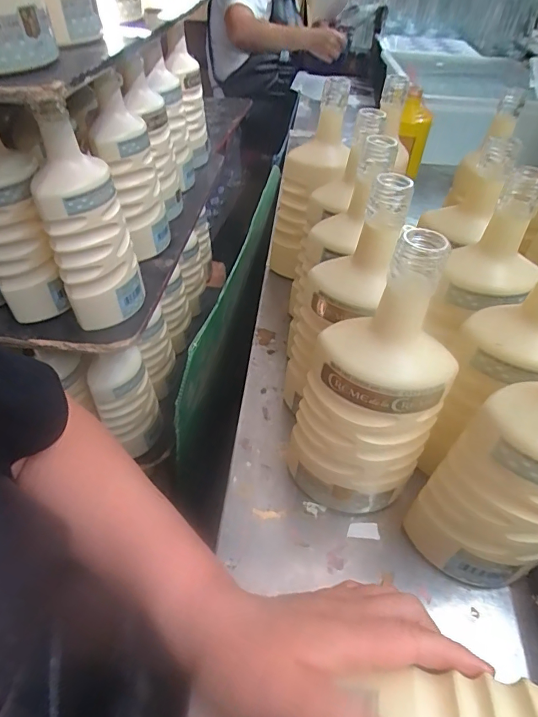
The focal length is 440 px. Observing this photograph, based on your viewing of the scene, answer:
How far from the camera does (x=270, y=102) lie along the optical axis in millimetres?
1199

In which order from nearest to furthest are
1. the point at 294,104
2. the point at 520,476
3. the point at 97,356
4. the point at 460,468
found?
the point at 520,476 → the point at 460,468 → the point at 97,356 → the point at 294,104

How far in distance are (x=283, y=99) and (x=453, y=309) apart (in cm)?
100.6

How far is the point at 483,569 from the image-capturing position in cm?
34.3

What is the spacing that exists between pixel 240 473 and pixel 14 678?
238 millimetres

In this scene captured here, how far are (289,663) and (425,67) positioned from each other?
1114 mm

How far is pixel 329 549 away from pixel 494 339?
0.218 meters

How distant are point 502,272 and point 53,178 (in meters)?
0.413

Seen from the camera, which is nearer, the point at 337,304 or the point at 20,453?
the point at 20,453

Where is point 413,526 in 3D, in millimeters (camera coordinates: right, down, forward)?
(123, 143, 374)

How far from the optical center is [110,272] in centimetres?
48.8

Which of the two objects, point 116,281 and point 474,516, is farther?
point 116,281

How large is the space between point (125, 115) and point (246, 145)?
0.900m

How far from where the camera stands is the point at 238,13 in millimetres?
1049

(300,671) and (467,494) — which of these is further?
(467,494)

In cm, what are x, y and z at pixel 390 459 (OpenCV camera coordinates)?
(9.5, 7.9, 34.4)

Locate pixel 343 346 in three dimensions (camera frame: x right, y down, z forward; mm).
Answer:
(52, -8, 305)

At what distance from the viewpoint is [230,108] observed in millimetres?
1300

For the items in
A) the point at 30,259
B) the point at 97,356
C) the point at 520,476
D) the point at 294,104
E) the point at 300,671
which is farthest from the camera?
the point at 294,104

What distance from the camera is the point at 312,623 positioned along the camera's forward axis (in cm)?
23.4

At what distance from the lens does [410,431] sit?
32.4cm

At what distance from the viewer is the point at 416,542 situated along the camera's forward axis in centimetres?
37.6

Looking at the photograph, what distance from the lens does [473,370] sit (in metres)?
0.343
